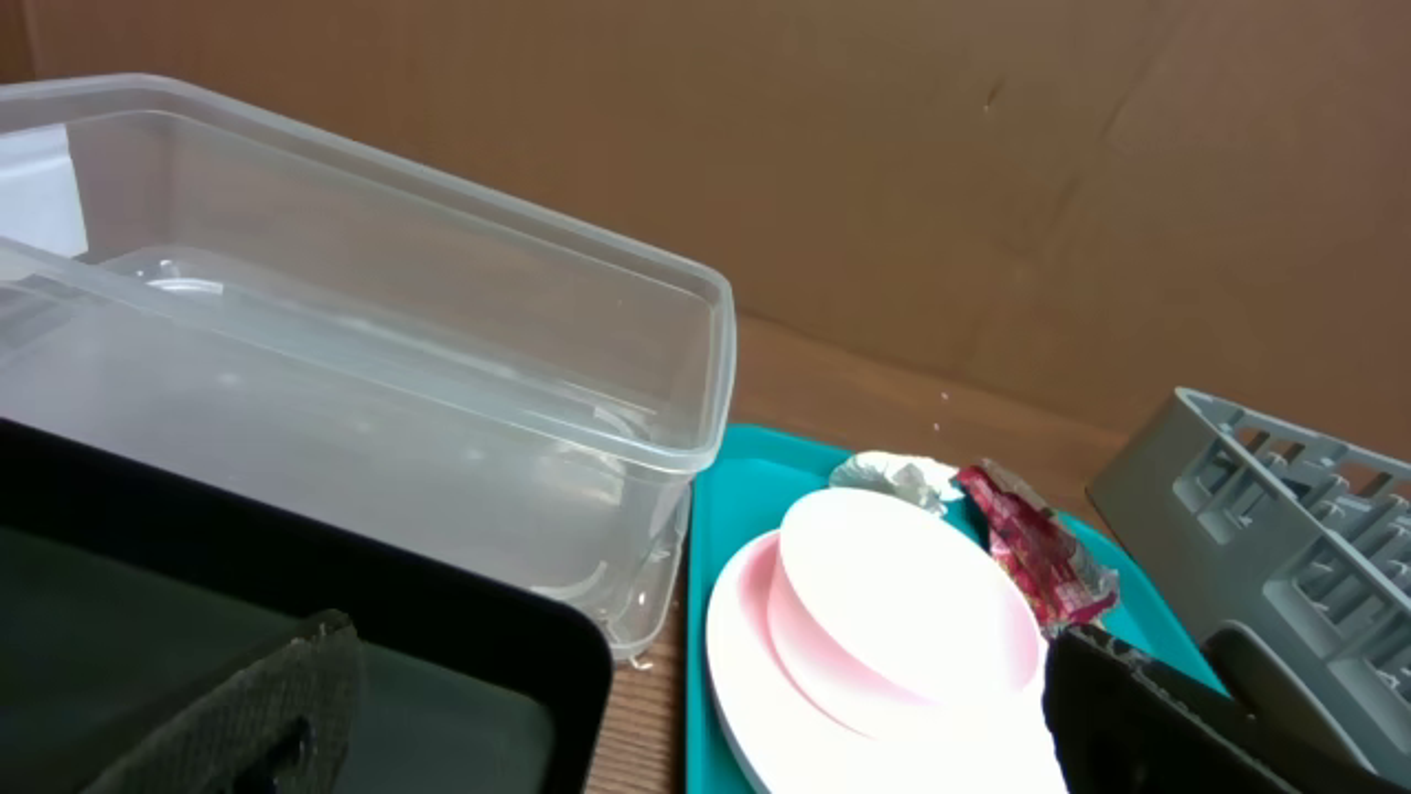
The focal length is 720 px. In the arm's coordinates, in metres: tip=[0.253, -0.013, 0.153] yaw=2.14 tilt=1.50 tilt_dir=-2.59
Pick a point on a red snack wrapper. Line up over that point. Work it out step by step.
Red snack wrapper: at (1041, 554)
Going straight down, the gripper lands: below the image
Gap right in the image ≈ 0.245 m
Gap up in the image ≈ 0.238 m
Image right, in the arm's axes = (cos(yaw), sin(yaw)) = (cos(2.14), sin(2.14)) = (-0.539, 0.842)
Image up, in the arm's axes = (-sin(yaw), cos(yaw)) = (-0.842, -0.539)
Move = gap right · image right + gap up · image up = 0.245 · (-0.539, 0.842) + 0.238 · (-0.842, -0.539) = (-0.332, 0.078) m
Target = tip + move = (0.253, -0.013) + (-0.332, 0.078) = (-0.079, 0.065) m
Distance to move = √((-0.332)² + 0.078²) = 0.341 m
Lined up to begin with (within 0.02 m)? 0.341 ≥ 0.02, so no
